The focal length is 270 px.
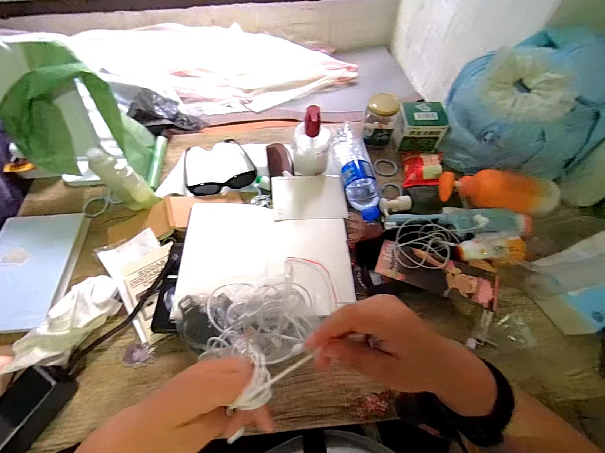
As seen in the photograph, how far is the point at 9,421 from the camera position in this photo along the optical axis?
32.8 cm

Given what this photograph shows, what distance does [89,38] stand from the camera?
0.911 meters

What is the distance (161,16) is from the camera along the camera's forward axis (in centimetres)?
103.2

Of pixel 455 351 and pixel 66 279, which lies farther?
pixel 66 279

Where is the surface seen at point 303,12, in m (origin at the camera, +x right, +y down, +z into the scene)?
(0.002, -0.839, 1.083)

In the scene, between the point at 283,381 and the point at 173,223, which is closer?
the point at 283,381

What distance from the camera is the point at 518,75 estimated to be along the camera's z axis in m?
0.475

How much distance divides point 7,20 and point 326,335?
143.7 cm

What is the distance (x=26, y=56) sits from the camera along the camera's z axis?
41.0cm

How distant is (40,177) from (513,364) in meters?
0.952

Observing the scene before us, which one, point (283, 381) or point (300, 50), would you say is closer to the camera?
point (283, 381)

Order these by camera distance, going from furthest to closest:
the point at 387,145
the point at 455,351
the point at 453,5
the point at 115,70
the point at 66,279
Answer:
the point at 115,70 → the point at 453,5 → the point at 387,145 → the point at 66,279 → the point at 455,351

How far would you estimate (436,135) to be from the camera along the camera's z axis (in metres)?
0.584

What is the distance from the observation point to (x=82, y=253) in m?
0.501

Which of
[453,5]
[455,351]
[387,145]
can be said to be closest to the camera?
[455,351]

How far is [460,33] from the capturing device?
75.7 centimetres

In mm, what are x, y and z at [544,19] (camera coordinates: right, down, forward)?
(456, -392, 528)

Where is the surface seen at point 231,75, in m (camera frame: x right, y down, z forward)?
(-0.245, -0.520, 0.947)

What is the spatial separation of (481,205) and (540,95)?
0.198 metres

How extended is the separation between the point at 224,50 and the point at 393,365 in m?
1.134

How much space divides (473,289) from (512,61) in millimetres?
388

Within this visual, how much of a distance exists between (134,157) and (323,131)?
36.9 centimetres

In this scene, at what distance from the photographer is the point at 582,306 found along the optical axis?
0.407 meters
